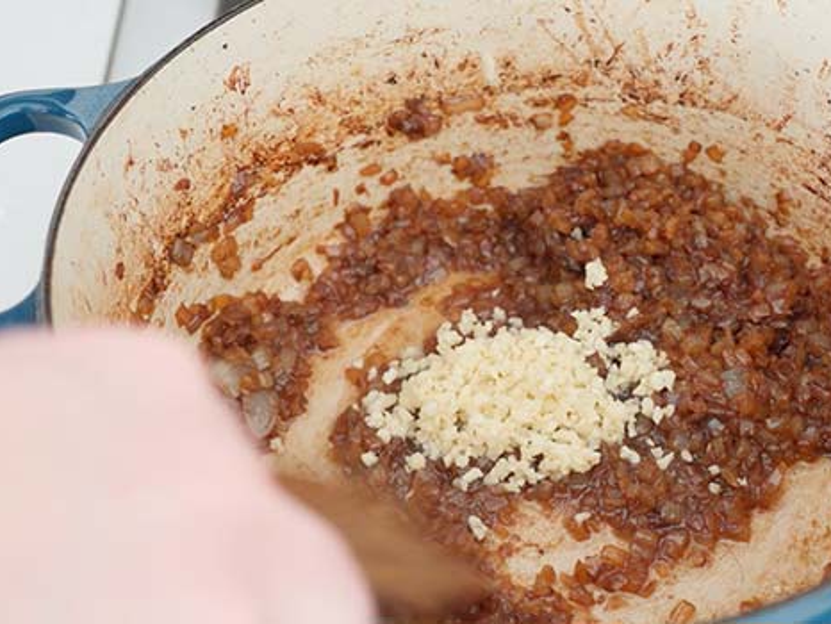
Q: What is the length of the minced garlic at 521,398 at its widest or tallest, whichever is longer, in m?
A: 0.083 m.
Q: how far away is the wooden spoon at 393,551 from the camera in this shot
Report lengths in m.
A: 0.535 m.
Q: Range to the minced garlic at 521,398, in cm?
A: 57.3 cm.
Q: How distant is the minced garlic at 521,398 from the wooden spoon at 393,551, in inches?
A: 2.4 in.
